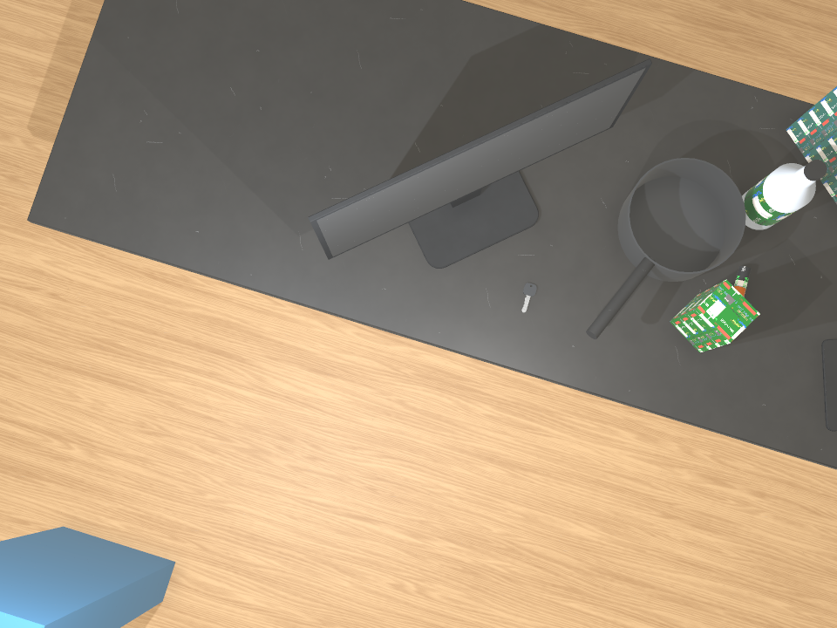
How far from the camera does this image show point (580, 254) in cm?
203.6

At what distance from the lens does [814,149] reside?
2003 millimetres

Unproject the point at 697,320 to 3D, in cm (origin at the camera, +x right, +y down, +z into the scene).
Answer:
(45.9, 1.1, 187.6)

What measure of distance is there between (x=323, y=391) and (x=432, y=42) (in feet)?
3.226

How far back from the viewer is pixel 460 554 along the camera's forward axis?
269.9cm

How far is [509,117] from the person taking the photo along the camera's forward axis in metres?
2.064

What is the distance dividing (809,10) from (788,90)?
0.706ft

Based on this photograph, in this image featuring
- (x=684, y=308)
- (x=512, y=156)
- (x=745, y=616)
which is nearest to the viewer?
(x=512, y=156)

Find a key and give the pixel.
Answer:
[528,294]

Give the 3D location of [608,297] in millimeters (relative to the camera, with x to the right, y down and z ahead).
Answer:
(338, -29, 2027)

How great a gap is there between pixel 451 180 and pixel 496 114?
1.176 feet

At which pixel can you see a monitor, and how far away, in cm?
(472, 172), 176.5 cm

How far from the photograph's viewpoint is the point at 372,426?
107.59 inches

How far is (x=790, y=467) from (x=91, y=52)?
1.825 metres

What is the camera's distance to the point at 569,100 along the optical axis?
1609 mm

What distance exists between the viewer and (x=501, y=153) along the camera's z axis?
5.693ft

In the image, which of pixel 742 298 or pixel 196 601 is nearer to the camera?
pixel 742 298

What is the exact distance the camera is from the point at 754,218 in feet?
6.515

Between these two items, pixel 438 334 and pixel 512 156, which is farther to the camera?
pixel 438 334
